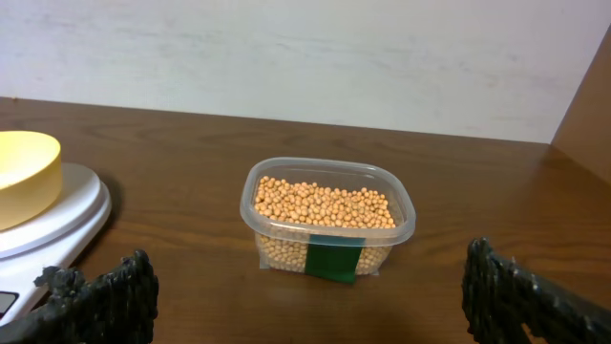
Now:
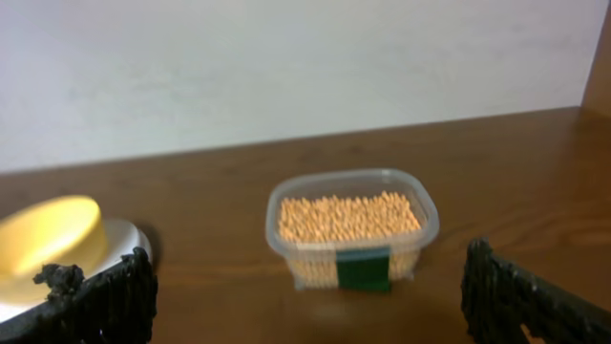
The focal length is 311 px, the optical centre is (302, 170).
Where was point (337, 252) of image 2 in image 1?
[311, 236]
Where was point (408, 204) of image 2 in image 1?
[386, 203]
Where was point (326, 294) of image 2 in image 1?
[289, 277]
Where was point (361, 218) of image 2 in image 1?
[338, 208]
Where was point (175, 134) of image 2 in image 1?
[155, 89]
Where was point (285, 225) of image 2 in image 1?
[262, 201]
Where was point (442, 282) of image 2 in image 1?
[404, 283]
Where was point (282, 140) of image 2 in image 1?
[266, 119]
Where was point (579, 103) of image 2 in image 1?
[549, 141]
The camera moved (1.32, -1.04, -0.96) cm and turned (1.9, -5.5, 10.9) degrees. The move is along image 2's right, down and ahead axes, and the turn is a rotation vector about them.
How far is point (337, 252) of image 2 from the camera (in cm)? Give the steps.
In image 1: (311, 236)
Lens distortion: small
With the camera's turn undone = (311, 236) rotated by (-1.9, 5.5, -10.9) degrees = (355, 242)
Shift in x = 355 − 337 = 18 px
Pixels from centre = 355 − 302 = 53 px
Depth = (focal length × move right − pixels from centre × move ahead) ÷ shift = (311 × 1.32 − 53 × (-0.96)) ÷ 18 = (410.52 − (-50.88)) ÷ 18 = 461.4 ÷ 18 = 25.6 cm
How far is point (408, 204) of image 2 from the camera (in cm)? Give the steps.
In image 1: (386, 203)
Lens distortion: small
With the camera's turn undone = (386, 203) rotated by (-1.9, 5.5, -10.9) degrees = (425, 195)
Shift in x = 425 − 408 = 17 px
Pixels from centre = 425 − 302 = 123 px
Depth = (focal length × move right − pixels from centre × move ahead) ÷ shift = (311 × 1.32 − 123 × (-0.96)) ÷ 17 = (410.52 − (-118.08)) ÷ 17 = 528.6 ÷ 17 = 31.1 cm
